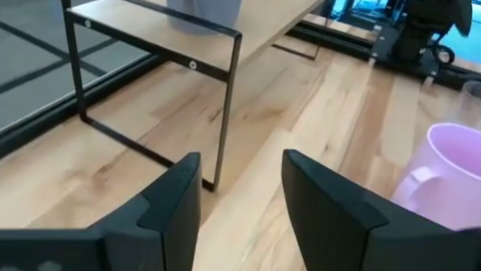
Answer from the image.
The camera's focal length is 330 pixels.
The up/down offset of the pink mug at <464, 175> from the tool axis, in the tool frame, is 0.098 m down.
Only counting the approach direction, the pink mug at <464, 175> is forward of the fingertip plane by 0.155 m.
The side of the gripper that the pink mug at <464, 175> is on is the right.
